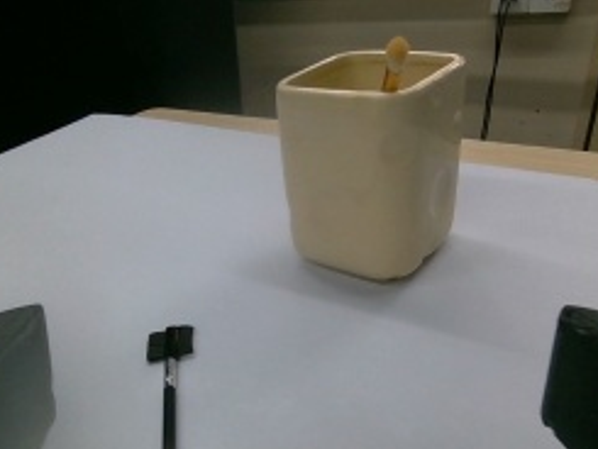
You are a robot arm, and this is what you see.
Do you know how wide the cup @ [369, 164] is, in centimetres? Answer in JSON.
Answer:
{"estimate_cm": 9.5}
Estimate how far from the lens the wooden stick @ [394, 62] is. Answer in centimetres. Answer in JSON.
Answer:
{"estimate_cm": 22.9}
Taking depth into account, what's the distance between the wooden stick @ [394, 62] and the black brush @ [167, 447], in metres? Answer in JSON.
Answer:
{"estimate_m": 0.194}
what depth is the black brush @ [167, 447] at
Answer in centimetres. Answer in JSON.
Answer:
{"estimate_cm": 23.0}
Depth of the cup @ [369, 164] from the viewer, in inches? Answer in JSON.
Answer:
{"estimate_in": 10.4}
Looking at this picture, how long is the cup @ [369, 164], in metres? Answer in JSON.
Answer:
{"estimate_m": 0.138}
